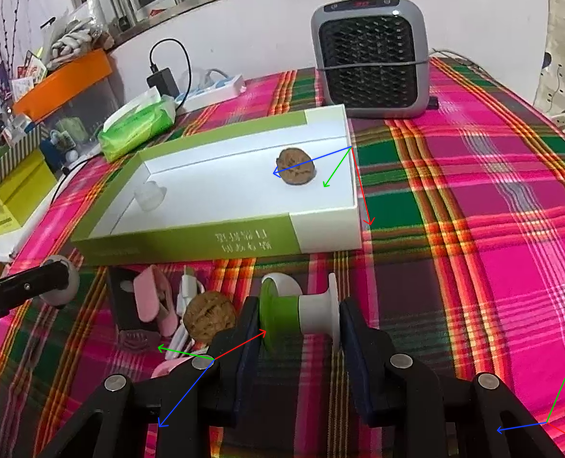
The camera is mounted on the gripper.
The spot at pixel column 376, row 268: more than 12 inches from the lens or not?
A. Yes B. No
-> B. No
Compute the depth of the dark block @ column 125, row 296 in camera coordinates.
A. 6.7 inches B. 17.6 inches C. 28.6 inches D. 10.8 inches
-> A. 6.7 inches
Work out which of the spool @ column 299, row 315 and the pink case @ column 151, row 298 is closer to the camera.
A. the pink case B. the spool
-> B. the spool
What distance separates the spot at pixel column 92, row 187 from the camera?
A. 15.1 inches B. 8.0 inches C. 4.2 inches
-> A. 15.1 inches
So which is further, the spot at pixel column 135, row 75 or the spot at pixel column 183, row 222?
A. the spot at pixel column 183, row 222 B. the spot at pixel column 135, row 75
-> B. the spot at pixel column 135, row 75
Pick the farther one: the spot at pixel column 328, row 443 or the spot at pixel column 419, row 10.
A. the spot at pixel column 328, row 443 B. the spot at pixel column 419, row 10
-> B. the spot at pixel column 419, row 10
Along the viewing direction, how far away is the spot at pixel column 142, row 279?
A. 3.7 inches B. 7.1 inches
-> B. 7.1 inches
